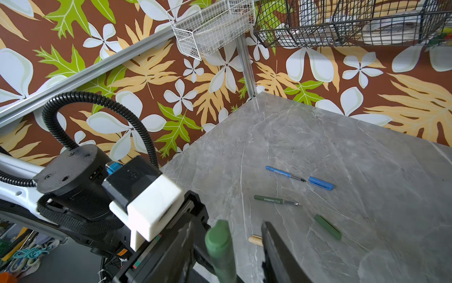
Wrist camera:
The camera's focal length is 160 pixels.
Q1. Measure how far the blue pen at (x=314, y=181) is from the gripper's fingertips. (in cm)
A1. 41.6 cm

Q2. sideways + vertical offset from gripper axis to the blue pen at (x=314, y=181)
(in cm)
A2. 24.0 cm right and 19.4 cm down

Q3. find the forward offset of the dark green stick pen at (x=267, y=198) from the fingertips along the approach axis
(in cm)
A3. 26.9 cm

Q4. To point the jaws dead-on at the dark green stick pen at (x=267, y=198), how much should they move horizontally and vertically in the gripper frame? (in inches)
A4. 4.6 in right and 9.7 in down

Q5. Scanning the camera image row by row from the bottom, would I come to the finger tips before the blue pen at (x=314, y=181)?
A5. yes

